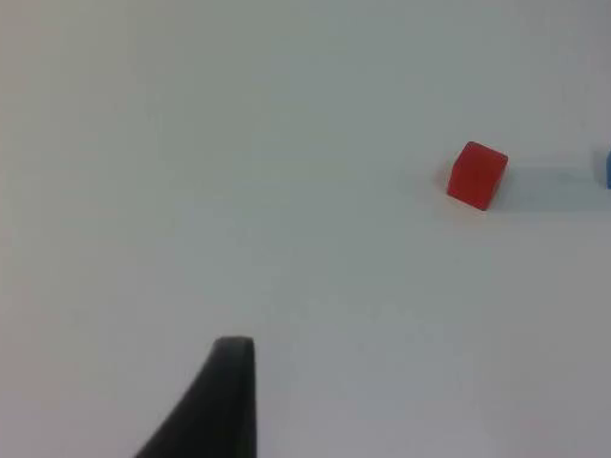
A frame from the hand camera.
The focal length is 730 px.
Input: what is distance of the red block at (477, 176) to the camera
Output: 48.4 centimetres
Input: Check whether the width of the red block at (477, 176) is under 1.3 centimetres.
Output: no
